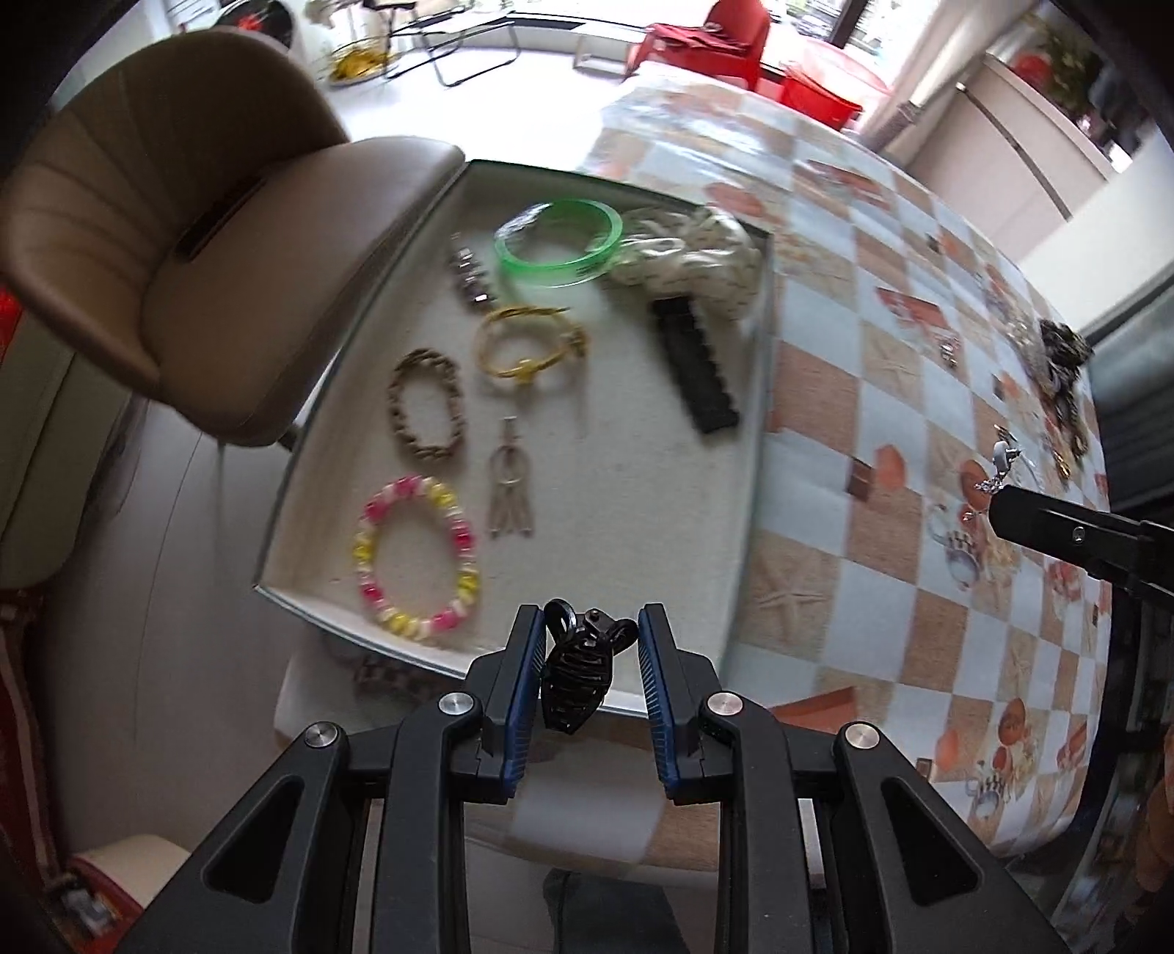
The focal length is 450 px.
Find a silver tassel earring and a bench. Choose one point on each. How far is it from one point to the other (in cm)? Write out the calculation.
Silver tassel earring: pixel (508, 490), depth: about 21.3 cm
Bench: pixel (881, 544), depth: about 23.6 cm
Difference across the image: about 21.9 cm
Depth difference = 23.6 - 21.3 = 2.3 cm
Straight-line distance = sqrt(difference across the image^2 + depth difference^2) = sqrt(21.9^2 + 2.3^2) = 22.0 cm
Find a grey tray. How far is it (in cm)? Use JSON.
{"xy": [756, 441], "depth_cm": 20.8}
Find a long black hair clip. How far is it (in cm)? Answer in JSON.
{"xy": [695, 375], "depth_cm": 23.7}
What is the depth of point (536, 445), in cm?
22.1
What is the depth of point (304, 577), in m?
0.19
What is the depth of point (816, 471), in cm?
24.3
